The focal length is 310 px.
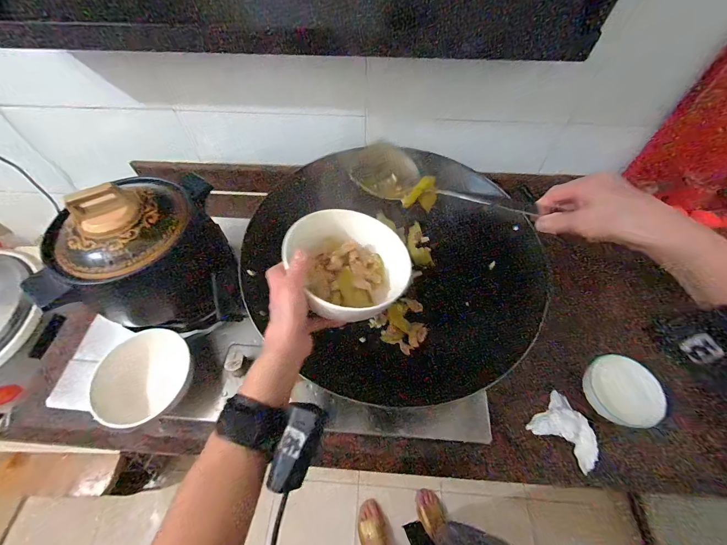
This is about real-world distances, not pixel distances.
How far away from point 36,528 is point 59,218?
4.241 feet

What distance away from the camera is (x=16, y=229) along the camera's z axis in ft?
3.604

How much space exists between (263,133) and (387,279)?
0.534 m

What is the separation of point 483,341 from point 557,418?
162 millimetres

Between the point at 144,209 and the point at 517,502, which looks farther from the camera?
the point at 517,502

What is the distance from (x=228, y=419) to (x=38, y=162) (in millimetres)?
989

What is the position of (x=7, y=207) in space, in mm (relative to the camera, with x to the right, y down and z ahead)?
(-1214, -221, 1055)

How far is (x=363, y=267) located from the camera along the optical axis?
0.432m

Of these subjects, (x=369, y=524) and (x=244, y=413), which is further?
(x=369, y=524)

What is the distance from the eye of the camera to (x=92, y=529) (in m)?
1.130

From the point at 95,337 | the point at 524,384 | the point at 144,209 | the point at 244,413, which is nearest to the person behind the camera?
the point at 244,413

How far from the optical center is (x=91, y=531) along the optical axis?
3.703 feet

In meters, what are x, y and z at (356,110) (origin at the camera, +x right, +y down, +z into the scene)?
(-0.014, -0.340, 0.649)

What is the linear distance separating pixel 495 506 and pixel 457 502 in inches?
5.30

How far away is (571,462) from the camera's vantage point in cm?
50.0

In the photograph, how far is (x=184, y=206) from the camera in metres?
0.539

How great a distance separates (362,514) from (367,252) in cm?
115.7

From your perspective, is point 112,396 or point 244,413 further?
point 112,396

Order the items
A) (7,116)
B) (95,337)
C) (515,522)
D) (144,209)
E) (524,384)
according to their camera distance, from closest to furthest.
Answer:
(144,209) → (524,384) → (95,337) → (7,116) → (515,522)

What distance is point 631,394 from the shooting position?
0.532 meters

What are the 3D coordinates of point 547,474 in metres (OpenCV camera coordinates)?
(0.294, 0.324, 0.496)

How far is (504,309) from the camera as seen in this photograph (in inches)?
21.82

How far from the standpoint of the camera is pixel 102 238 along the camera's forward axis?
436mm
